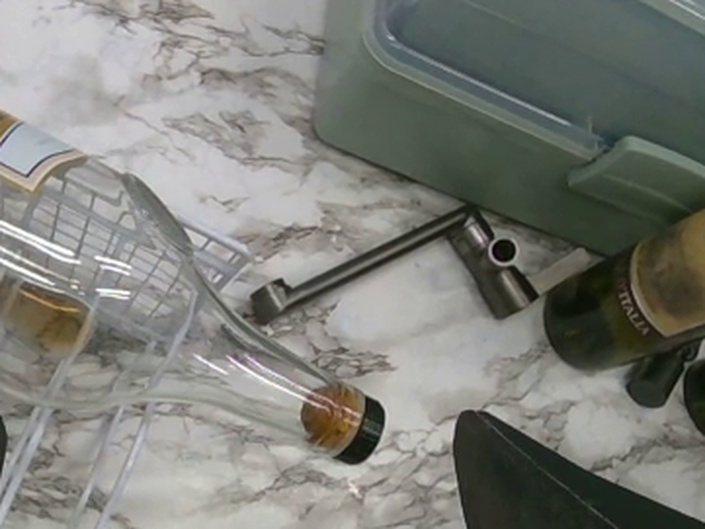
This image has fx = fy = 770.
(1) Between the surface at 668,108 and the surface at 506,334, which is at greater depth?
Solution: surface at 506,334
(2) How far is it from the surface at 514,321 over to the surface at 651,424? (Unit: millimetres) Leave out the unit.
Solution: 138
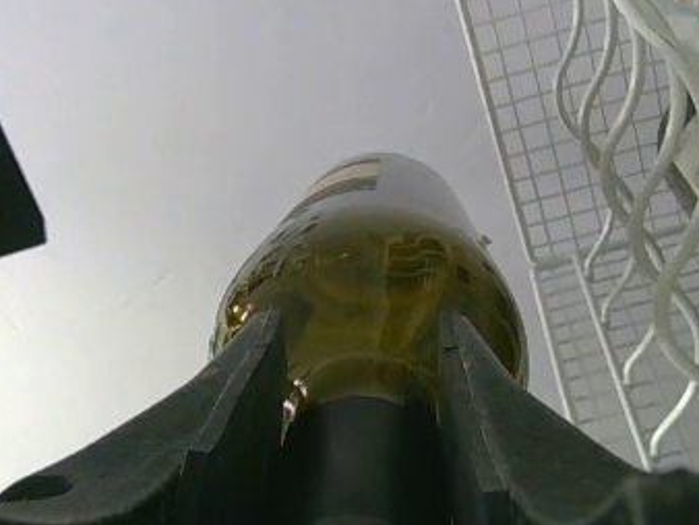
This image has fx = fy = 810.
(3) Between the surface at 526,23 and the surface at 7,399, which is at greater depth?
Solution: surface at 7,399
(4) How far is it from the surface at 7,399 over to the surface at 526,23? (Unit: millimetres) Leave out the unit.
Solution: 431
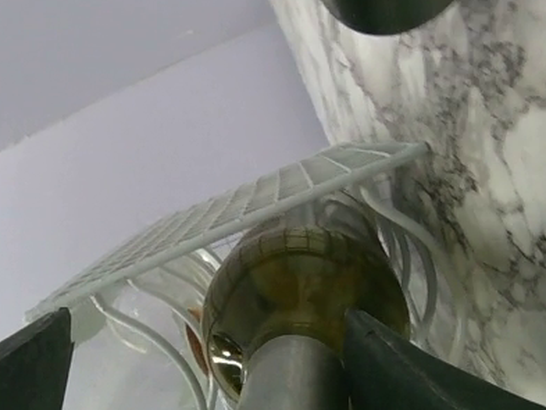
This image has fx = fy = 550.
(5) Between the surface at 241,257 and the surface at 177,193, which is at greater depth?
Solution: surface at 177,193
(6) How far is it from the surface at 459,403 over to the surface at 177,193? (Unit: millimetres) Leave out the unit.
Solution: 572
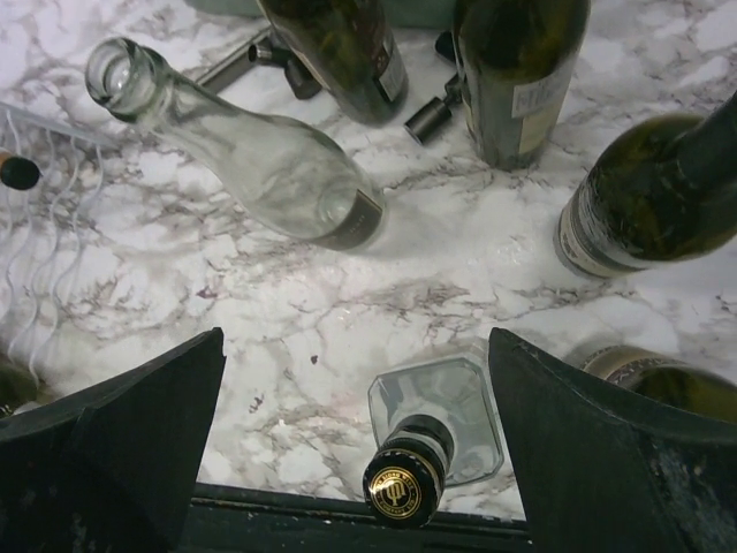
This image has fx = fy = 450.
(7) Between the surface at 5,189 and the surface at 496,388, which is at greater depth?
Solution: surface at 5,189
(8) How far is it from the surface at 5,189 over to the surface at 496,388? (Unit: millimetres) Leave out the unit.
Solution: 714
